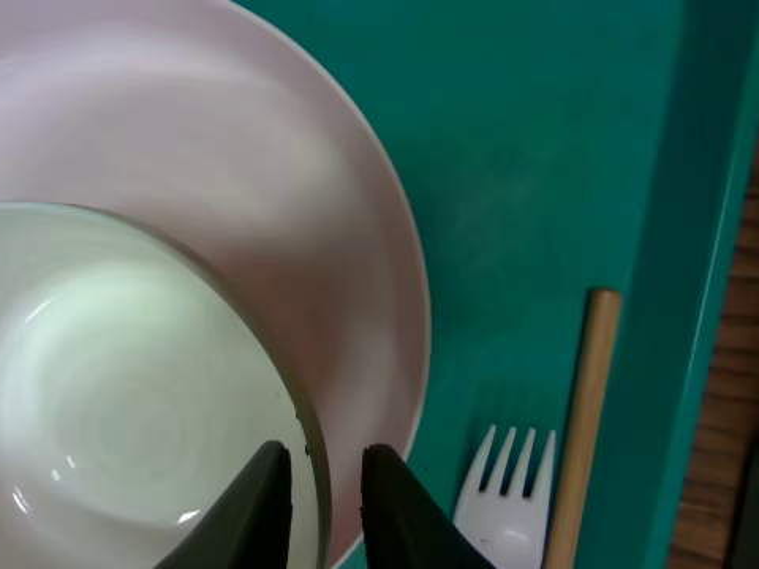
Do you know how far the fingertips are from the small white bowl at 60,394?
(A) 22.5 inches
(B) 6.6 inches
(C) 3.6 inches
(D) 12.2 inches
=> C
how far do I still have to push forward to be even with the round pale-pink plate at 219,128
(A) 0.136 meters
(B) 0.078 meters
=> B
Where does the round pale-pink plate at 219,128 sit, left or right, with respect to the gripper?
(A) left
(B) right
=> A
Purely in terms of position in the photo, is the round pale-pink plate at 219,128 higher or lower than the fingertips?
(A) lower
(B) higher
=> B
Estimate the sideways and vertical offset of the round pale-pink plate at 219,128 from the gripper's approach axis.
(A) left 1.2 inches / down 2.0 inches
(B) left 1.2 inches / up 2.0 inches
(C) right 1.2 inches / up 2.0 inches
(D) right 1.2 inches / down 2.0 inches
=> B
